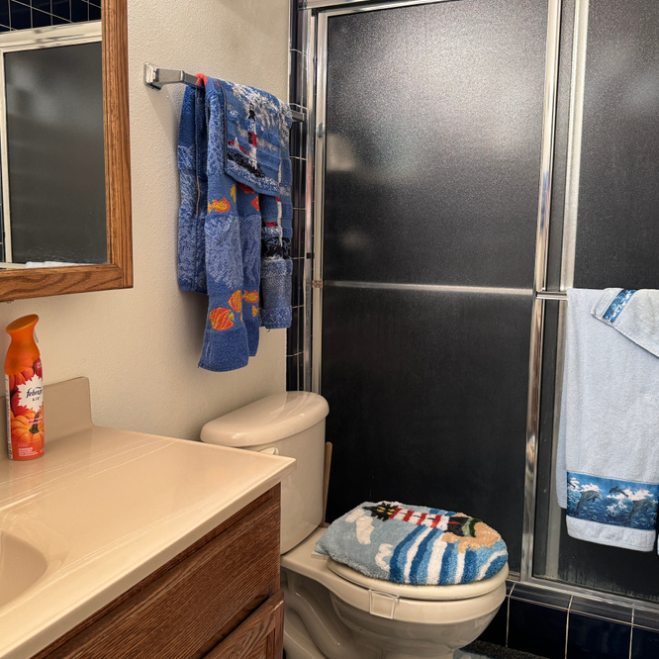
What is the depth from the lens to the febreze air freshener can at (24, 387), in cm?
107.0
